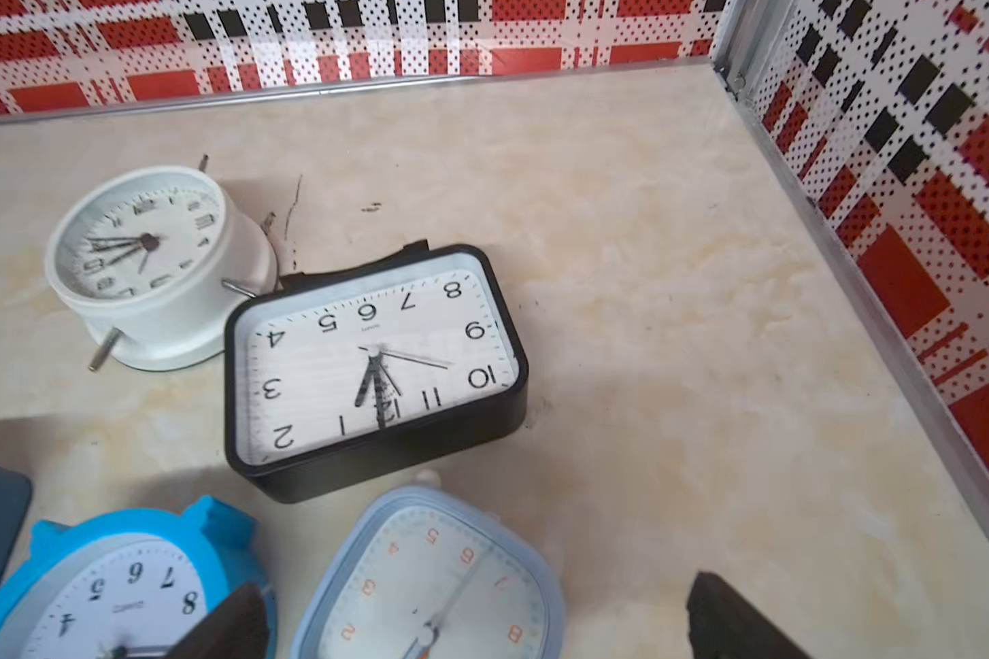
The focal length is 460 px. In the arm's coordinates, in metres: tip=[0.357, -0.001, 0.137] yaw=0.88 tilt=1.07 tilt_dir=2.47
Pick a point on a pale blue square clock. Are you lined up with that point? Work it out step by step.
Pale blue square clock: pixel (425, 629)
Spot straight below the gripper: (477, 647)
Offset right in the picture ≈ -0.020 m
Offset up in the picture ≈ 0.005 m
Picture right, in the arm's axes = (cos(yaw), sin(yaw)) = (cos(0.88), sin(0.88)) = (0.637, 0.771)
Picture up, in the arm's axes = (-sin(yaw), cos(yaw)) = (-0.771, 0.637)
Move = offset right × picture right + offset up × picture up = -0.020 × (0.637, 0.771) + 0.005 × (-0.771, 0.637) = (-0.017, -0.012) m
Target = tip + move = (0.357, -0.001) + (-0.017, -0.012) = (0.340, -0.013) m
Length of the move = √((-0.017)² + (-0.012)²) = 0.021 m
Lined up (within 0.02 m)? 0.021 ≥ 0.02, so no
